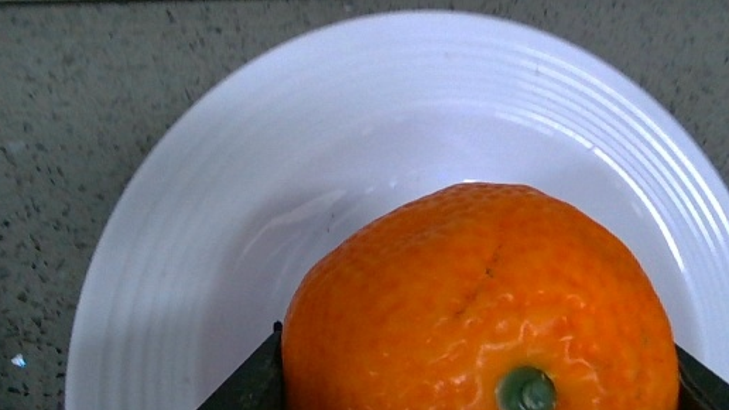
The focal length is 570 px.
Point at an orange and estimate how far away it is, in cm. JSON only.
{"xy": [478, 386], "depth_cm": 7.3}
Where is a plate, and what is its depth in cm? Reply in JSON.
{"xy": [370, 149], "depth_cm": 17.3}
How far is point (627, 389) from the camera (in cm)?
7.7
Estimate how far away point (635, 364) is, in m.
0.08
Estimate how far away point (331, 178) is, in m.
0.17
